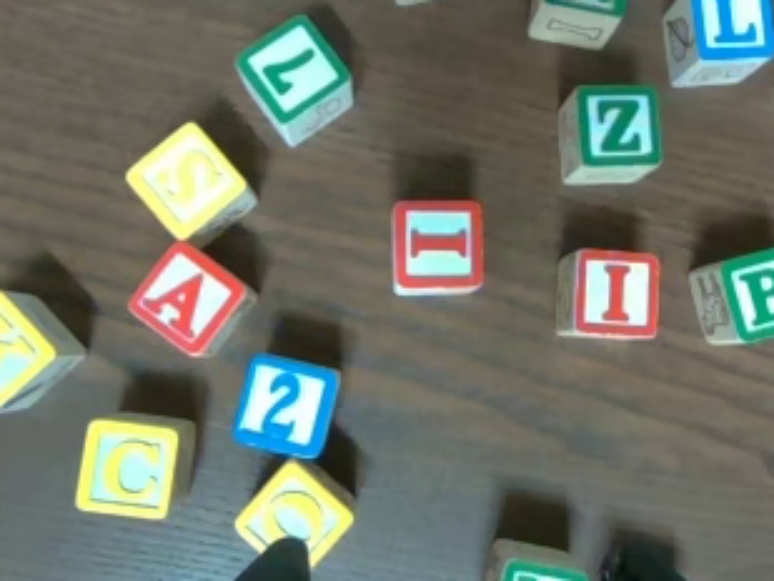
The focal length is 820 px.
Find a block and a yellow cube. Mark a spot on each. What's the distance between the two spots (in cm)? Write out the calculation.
Block: pixel (8, 349), depth ≈ 26.3 cm
Yellow cube: pixel (299, 509), depth ≈ 27.0 cm
Gap across the image ≈ 10.8 cm
Depth gap = 27.0 − 26.3 = 0.7 cm
Straight-line distance = √(gap across the image² + depth gap²) = √(10.8² + 0.7²) = 10.8 cm
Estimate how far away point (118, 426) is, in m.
0.27
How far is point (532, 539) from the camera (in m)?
0.31
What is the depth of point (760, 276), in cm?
29.1
